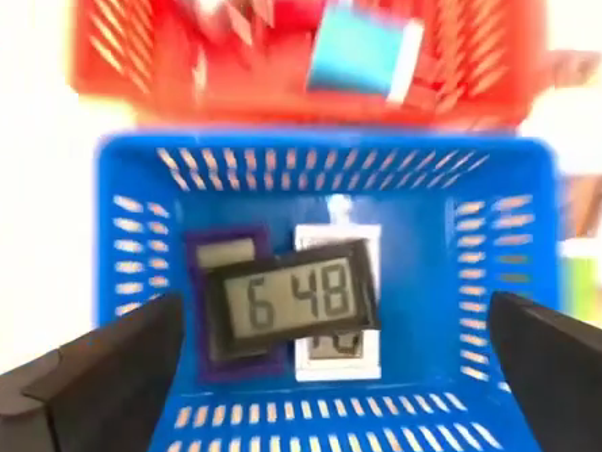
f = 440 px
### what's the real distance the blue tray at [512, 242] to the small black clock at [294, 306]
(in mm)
roughly 88 millimeters

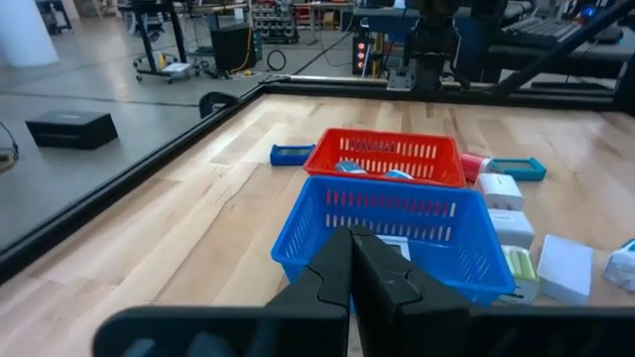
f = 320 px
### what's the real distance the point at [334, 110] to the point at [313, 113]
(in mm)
roughly 46 millimeters

